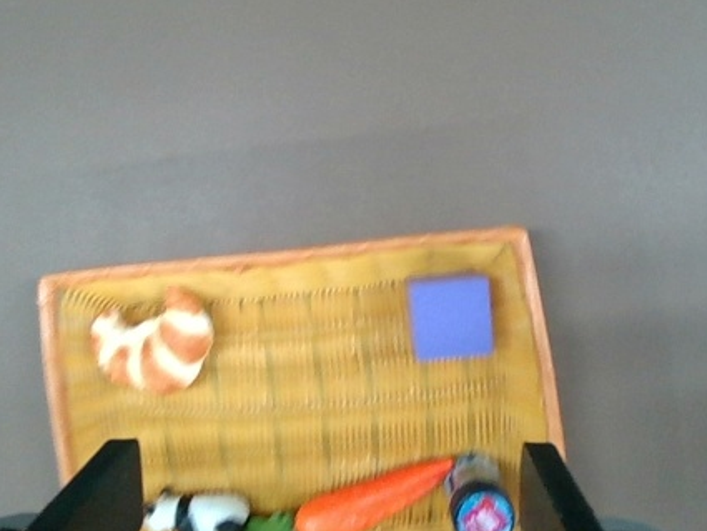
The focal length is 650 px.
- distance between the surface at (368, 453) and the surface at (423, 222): 21 cm
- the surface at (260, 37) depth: 57 cm
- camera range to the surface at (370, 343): 57 cm
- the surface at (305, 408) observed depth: 58 cm
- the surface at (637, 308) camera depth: 56 cm
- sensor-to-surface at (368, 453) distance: 57 cm
